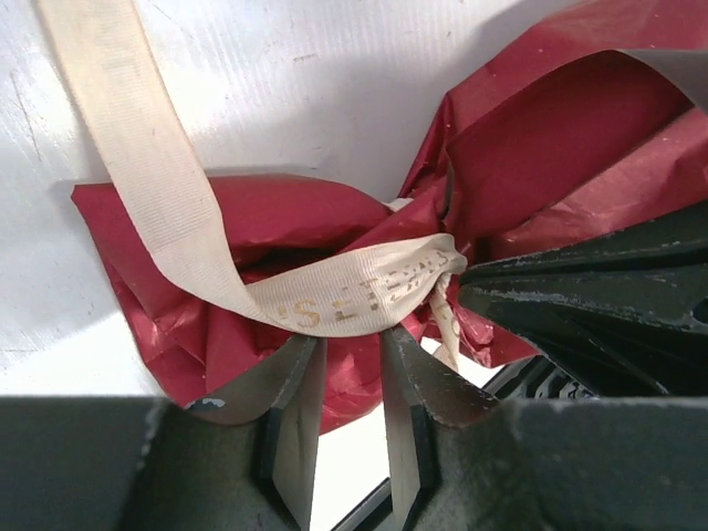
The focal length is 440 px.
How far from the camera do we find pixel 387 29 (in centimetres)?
18.6

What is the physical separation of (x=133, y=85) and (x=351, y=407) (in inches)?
5.37

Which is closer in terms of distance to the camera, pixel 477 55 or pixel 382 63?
pixel 382 63

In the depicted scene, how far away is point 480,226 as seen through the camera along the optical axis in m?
0.17

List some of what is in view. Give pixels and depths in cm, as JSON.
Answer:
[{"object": "cream ribbon", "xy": [333, 304], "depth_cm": 12.9}]

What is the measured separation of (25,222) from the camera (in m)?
0.13

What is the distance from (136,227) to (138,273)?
0.056ft

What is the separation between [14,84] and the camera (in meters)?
0.12

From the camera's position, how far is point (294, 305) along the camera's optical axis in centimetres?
12.8

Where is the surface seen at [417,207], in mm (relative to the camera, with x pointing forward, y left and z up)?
(152, -22, 26)

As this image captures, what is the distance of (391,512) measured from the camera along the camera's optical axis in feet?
1.08

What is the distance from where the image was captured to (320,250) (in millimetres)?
150

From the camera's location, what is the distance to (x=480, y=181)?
16.7 cm

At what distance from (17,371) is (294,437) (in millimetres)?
118

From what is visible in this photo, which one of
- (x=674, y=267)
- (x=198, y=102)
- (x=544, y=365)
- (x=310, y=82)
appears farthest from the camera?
(x=544, y=365)

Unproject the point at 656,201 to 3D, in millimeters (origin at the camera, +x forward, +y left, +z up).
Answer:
(198, -141, 38)

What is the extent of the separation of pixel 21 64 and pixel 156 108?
3.5 cm

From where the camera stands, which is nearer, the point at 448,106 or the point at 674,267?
the point at 674,267
